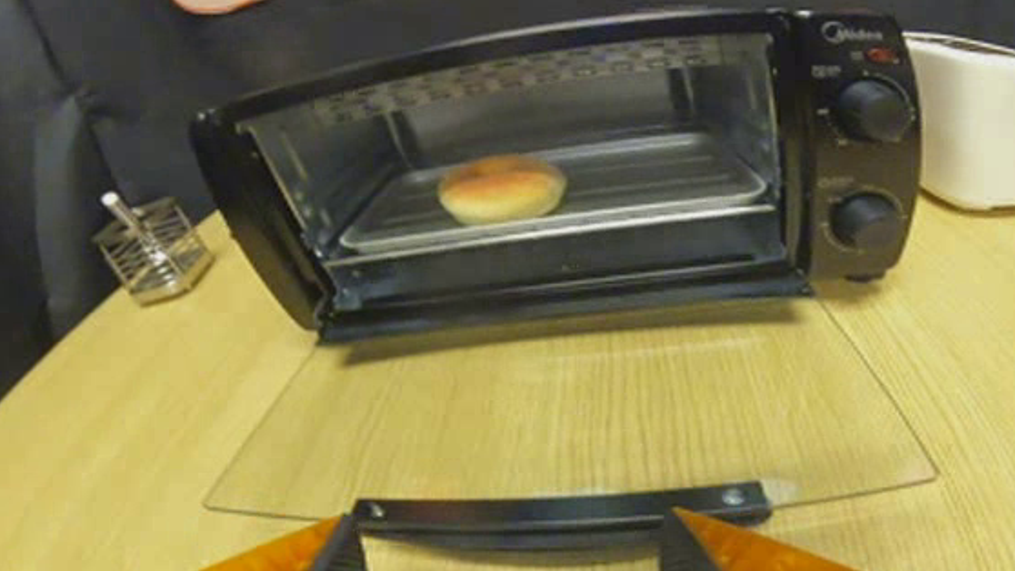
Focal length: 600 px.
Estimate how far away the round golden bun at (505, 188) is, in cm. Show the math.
Real size ≈ 7.1 cm
Edges: (439, 198), (567, 180)
Size in pixels = sqrt((567 - 439)^2 + (198 - 180)^2) = 129 px
Depth = focal length * real size / size in pixels = 600 * 7.1 / 129 = 33.0 cm
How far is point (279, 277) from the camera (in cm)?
31.1
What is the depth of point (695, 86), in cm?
37.6
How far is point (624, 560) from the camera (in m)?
0.197
